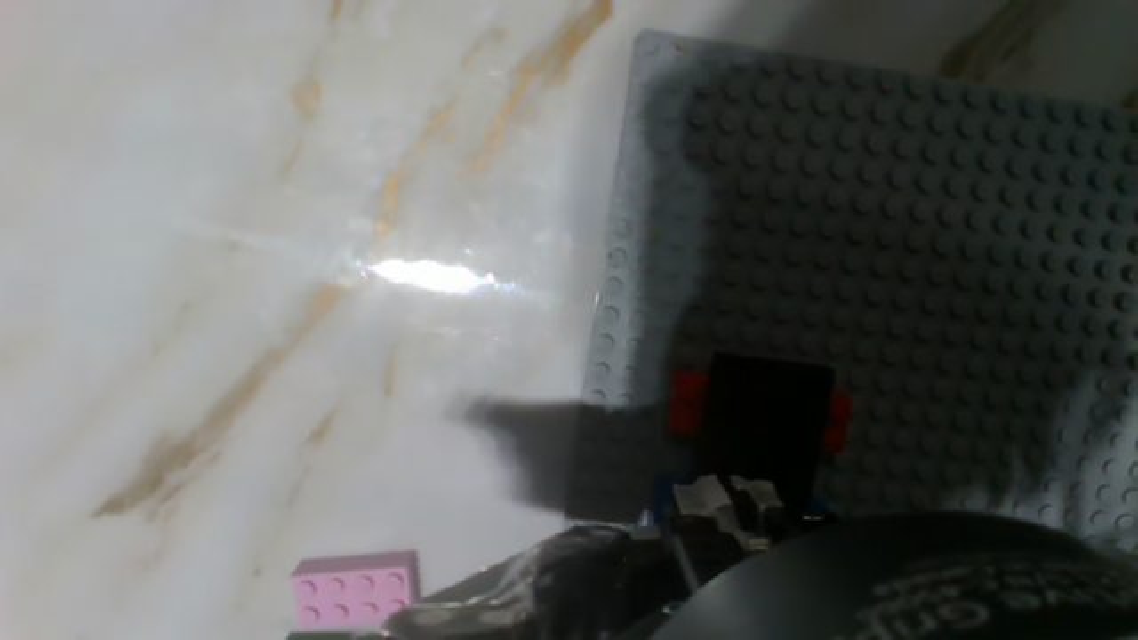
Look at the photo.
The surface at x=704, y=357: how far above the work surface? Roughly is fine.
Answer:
Its height is 0 mm.
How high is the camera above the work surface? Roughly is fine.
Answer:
The camera is at 219 mm.
